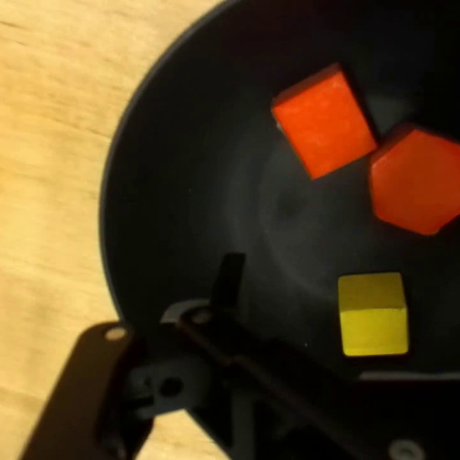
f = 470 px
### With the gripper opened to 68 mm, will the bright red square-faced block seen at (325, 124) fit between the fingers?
Yes

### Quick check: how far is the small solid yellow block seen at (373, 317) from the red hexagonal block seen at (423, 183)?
~58 mm

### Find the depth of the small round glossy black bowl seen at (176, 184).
~163 mm

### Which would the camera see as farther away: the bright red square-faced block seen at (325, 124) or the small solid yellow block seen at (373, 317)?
The small solid yellow block

